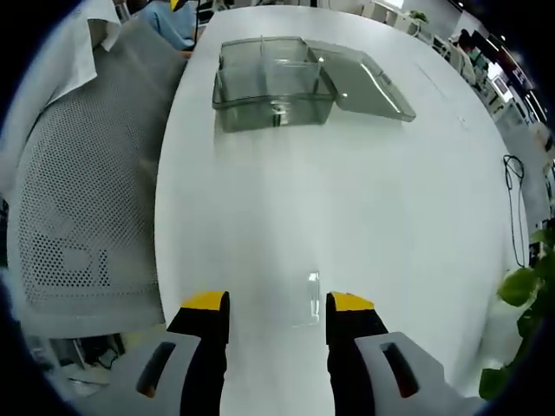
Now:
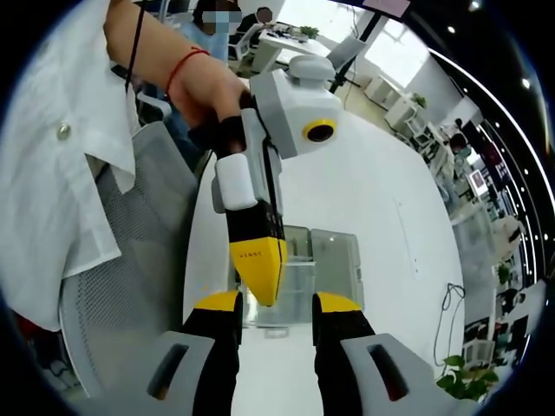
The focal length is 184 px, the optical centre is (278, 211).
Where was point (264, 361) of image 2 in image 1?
[278, 195]
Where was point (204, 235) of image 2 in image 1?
[191, 81]
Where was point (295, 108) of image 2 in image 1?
out of view
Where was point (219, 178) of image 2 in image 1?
moved
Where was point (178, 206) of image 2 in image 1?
[165, 74]
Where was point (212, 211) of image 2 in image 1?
[199, 66]
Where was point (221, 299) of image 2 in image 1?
on the gripper
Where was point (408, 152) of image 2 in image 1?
[414, 40]
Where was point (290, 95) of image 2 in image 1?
out of view
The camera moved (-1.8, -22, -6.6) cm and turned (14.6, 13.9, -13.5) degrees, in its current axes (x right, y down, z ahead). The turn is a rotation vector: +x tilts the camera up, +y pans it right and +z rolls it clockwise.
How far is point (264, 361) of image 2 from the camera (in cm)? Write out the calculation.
In image 1: (278, 195)
Lens distortion: too large to triangulate
Depth ≈ 22.2 cm
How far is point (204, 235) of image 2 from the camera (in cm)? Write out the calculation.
In image 1: (191, 81)
Lens distortion: too large to triangulate
Depth ≈ 28.9 cm
